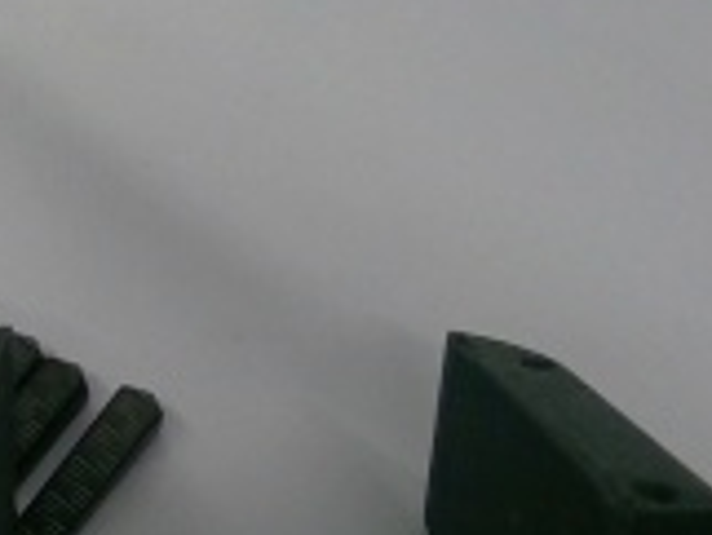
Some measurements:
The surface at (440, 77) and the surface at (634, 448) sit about 8.3 centimeters from each other.
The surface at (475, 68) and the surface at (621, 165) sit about 2.5 centimeters from each other.
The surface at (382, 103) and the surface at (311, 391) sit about 4.7 centimeters from each other.
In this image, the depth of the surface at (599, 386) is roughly 13.0 centimeters.
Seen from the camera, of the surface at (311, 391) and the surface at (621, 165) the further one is the surface at (621, 165).
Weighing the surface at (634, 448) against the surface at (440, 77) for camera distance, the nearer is the surface at (634, 448).
